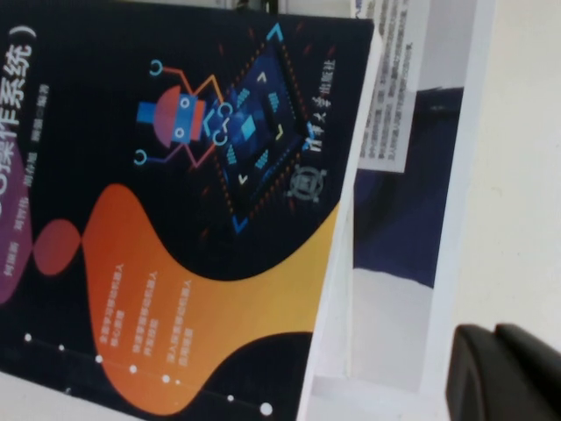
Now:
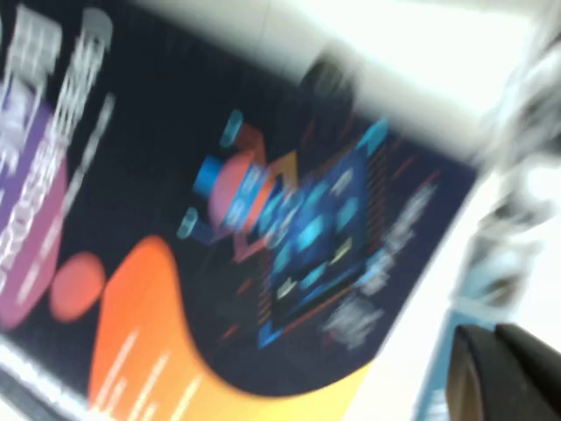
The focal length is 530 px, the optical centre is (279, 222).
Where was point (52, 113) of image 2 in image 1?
out of view
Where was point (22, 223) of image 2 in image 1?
out of view
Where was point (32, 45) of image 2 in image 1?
out of view
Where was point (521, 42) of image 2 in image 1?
out of view
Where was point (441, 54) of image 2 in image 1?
out of view
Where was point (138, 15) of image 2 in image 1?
out of view
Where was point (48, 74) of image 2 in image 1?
out of view
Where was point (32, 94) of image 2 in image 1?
out of view
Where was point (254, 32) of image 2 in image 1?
out of view
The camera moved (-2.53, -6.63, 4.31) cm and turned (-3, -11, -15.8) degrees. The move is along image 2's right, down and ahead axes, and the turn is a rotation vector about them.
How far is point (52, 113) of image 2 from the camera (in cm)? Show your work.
Match in image 1: out of view, so can't triangulate
Depth by eye ~ 28.1 cm
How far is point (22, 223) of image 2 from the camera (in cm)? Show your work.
Match in image 1: out of view, so can't triangulate
Depth by eye ~ 29.2 cm
